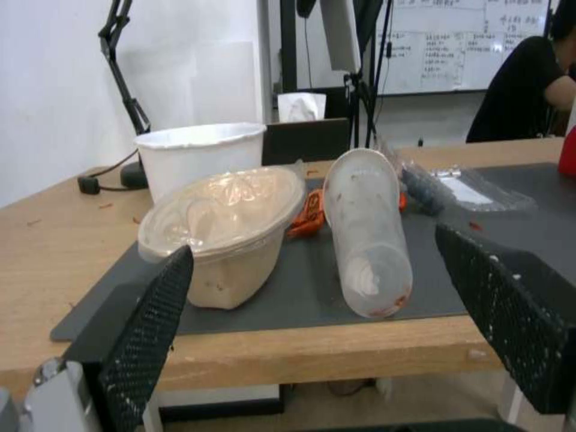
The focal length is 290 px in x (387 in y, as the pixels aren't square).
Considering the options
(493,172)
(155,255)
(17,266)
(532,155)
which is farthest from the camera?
(532,155)

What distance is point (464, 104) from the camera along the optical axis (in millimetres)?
2722

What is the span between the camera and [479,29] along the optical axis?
2375 millimetres

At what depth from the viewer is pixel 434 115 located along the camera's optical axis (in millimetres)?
2754

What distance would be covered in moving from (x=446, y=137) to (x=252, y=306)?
3072mm

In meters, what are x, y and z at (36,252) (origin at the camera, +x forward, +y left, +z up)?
(0.398, 0.345, -0.034)

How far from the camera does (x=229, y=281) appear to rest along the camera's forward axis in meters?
0.238

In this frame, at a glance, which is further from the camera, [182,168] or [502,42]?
[502,42]

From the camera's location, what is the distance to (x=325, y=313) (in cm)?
25.1

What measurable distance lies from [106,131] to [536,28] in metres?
3.174

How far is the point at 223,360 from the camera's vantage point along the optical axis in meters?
0.217

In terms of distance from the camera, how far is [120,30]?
2.077 feet

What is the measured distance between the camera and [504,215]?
401mm

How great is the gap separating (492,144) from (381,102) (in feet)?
6.597

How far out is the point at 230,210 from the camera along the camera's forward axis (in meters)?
0.347

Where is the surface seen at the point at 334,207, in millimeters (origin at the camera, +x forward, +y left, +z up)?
(297, -48, 9)

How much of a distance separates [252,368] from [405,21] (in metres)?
2.674

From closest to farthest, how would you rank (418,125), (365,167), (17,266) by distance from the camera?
(365,167) → (17,266) → (418,125)

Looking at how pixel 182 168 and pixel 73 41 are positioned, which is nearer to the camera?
pixel 182 168

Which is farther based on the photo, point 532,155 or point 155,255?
point 532,155

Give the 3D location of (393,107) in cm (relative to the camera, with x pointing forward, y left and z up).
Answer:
(273.0, -100.4, 78.6)

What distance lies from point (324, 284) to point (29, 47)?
92.6cm

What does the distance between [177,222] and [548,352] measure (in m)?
0.258
